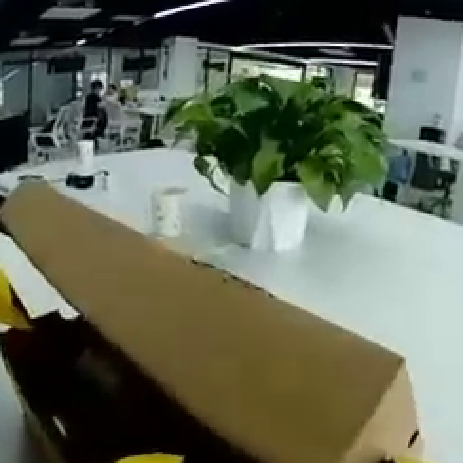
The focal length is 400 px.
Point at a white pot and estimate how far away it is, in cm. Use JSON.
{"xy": [266, 222], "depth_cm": 67.7}
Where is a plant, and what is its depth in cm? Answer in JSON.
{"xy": [272, 131], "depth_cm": 58.8}
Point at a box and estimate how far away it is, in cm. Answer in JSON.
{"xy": [283, 408], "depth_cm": 9.6}
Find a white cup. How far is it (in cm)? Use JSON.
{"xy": [166, 200], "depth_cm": 70.2}
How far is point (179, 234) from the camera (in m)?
0.739
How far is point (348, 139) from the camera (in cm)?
61.4
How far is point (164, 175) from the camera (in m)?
1.206
